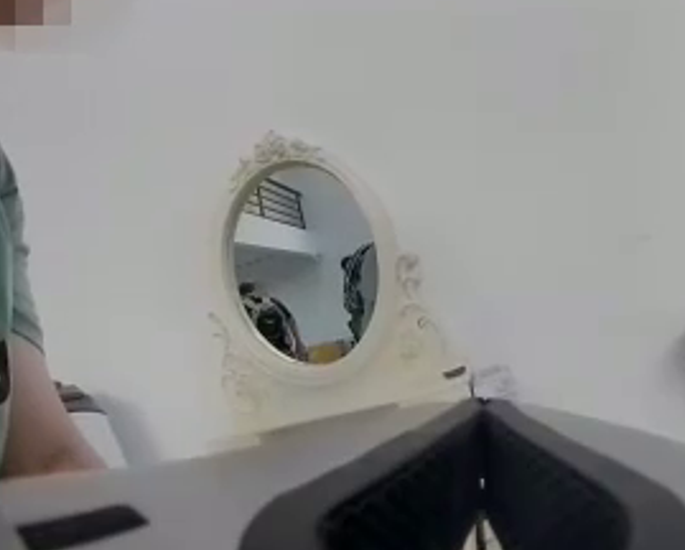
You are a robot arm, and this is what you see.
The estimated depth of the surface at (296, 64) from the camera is 113.5 centimetres.
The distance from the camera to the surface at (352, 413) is 100.9 centimetres.
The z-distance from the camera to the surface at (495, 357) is 95.6 centimetres.
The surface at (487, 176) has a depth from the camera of 96.1 centimetres.
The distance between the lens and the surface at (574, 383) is 89.2 centimetres.
